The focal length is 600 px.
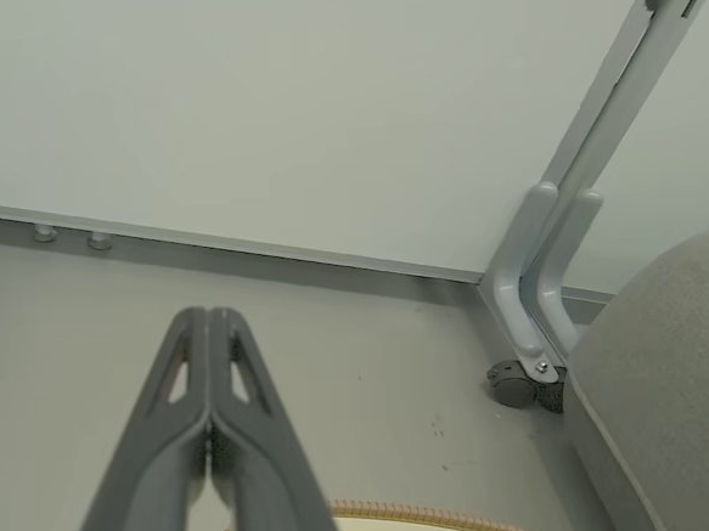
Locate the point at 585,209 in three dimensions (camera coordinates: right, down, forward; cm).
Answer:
(30.5, -7.5, 92.1)

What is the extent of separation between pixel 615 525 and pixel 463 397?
0.735ft

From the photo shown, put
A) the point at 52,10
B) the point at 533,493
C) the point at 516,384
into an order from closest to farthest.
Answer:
the point at 52,10 < the point at 533,493 < the point at 516,384

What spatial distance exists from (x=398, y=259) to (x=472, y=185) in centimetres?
14.3

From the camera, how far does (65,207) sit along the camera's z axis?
0.761m

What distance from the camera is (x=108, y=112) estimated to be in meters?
0.703

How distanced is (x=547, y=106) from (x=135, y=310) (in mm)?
586

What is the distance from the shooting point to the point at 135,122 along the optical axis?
71.7cm

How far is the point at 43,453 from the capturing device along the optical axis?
560mm

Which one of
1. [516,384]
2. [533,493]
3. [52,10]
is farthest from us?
[516,384]

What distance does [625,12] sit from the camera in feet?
2.566

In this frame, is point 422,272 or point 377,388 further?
point 422,272

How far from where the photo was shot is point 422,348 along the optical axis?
0.903 meters

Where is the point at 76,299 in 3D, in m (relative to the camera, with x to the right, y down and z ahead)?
(-0.373, 0.045, 0.754)

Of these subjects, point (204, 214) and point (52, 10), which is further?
point (204, 214)

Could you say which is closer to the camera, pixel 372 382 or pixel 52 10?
pixel 52 10

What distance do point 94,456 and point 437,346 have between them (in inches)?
20.41

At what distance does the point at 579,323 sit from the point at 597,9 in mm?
428

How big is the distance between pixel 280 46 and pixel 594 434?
1.806 feet

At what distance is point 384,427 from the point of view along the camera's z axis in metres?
0.755

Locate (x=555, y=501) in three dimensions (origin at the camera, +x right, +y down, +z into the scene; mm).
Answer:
(225, 271, 746)

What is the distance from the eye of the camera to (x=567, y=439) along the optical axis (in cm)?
83.8

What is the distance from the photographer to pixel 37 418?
1.932 ft
